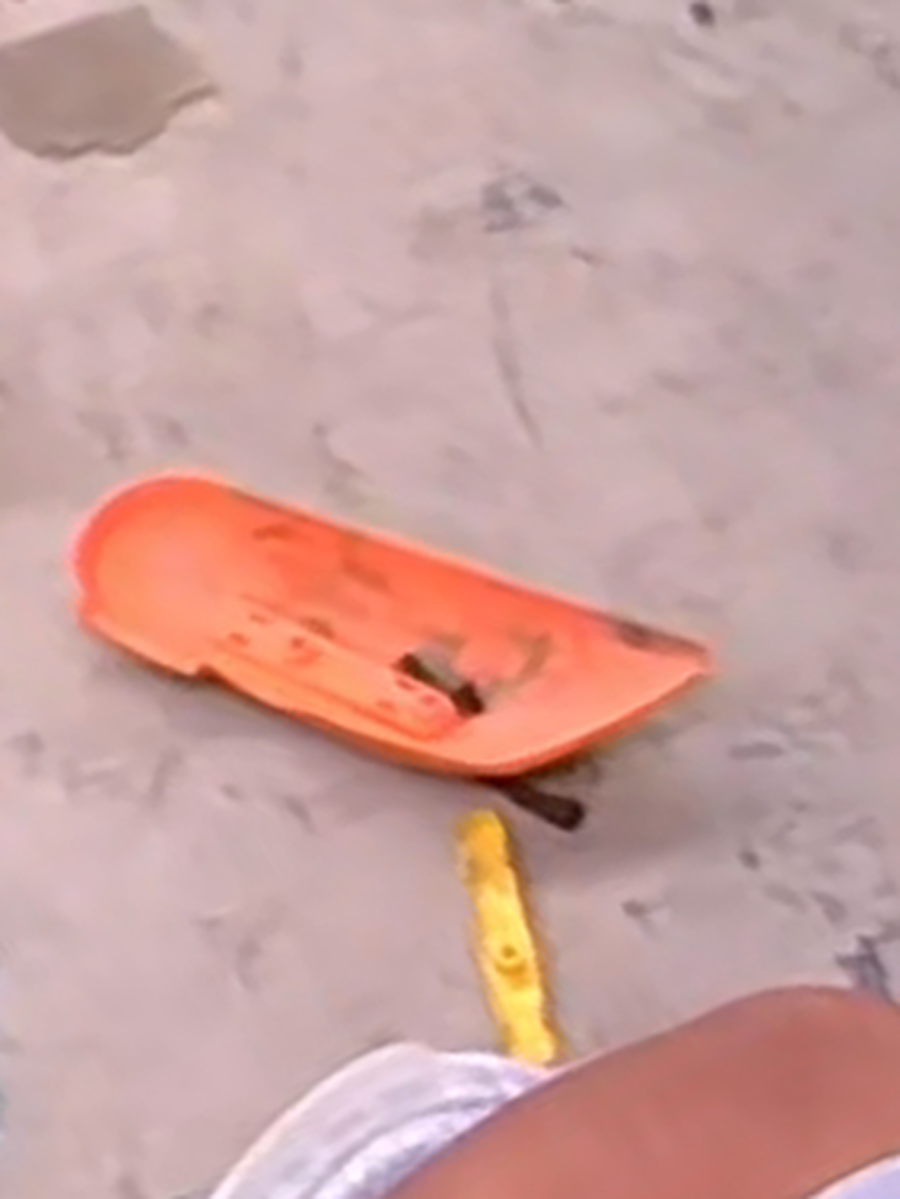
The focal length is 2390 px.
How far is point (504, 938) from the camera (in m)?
1.079
